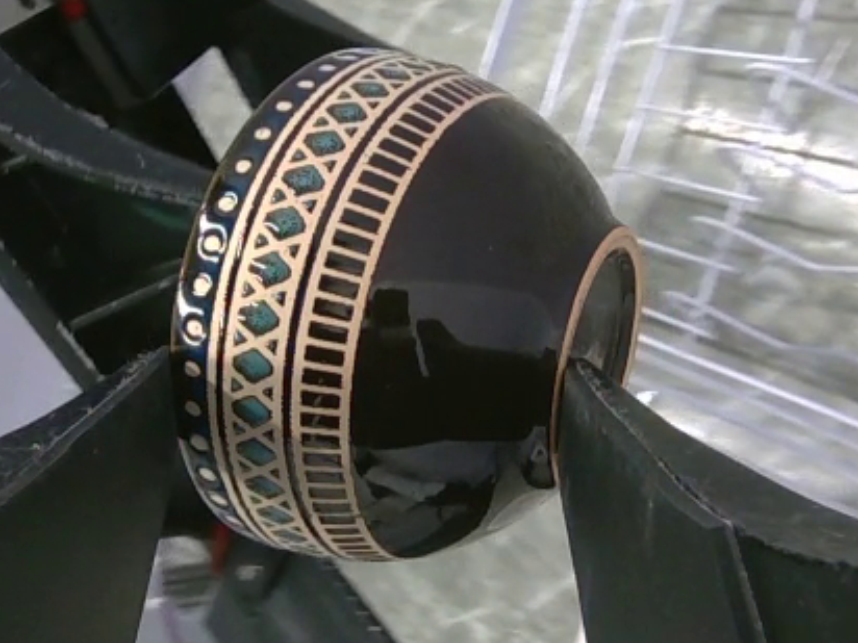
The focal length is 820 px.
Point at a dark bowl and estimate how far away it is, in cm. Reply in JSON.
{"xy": [405, 259], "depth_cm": 13.5}
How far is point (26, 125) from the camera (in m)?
0.168
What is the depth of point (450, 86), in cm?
15.6
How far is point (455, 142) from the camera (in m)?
0.146
